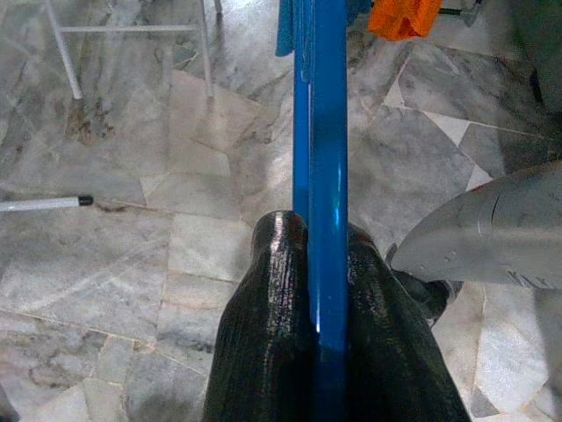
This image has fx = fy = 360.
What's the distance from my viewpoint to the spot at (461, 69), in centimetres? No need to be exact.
It's roughly 112 centimetres from the lens.
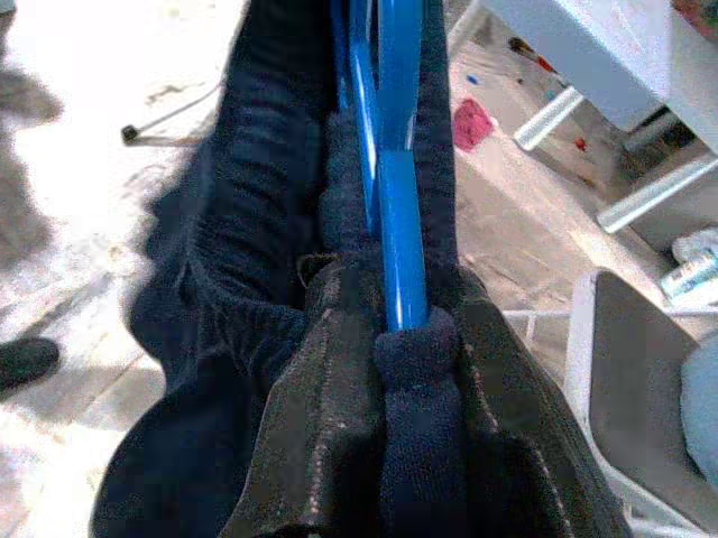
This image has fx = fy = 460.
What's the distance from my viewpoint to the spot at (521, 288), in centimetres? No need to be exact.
It's roughly 129 centimetres from the lens.
